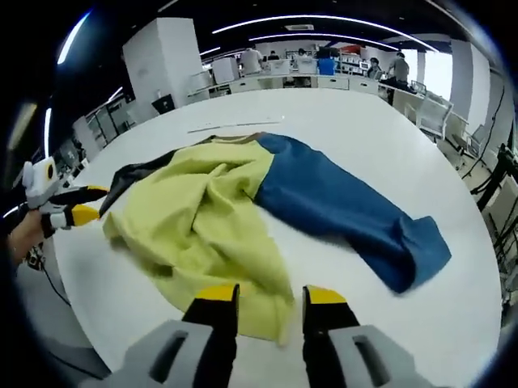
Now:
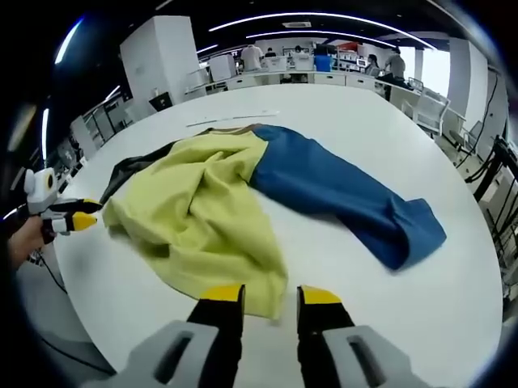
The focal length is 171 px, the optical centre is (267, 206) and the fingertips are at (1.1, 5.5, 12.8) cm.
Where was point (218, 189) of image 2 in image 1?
[221, 206]
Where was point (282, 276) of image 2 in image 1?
[288, 300]
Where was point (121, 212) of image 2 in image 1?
[122, 228]
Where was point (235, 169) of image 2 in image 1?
[240, 185]
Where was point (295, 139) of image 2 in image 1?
[301, 151]
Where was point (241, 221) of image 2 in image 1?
[246, 243]
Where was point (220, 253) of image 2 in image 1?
[224, 277]
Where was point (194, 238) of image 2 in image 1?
[198, 259]
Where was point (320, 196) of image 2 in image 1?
[327, 216]
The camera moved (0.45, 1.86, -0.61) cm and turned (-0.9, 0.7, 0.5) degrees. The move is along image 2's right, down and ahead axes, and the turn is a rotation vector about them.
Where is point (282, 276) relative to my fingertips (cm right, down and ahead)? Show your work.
Match in image 1: (288, 300)
Lens distortion: too large to triangulate
Depth ≈ 13.1 cm
Right of the camera ≈ 1.2 cm
Down from the camera ≈ 5.7 cm
Offset = (right, down, depth) - fingertips = (1.2, 5.7, 13.1) - (1.1, 5.5, 12.8) = (0.1, 0.2, 0.3) cm
Between the fingers? yes
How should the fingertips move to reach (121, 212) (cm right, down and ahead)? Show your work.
Match in image 1: (122, 228)
Lens distortion: too large to triangulate
Depth ≈ 14.7 cm
Right of the camera ≈ -17.3 cm
Down from the camera ≈ 0.7 cm
Offset = (right, down, depth) - fingertips = (-17.3, 0.7, 14.7) - (1.1, 5.5, 12.8) = (-18.4, -4.8, 1.9) cm
Between the fingers? no
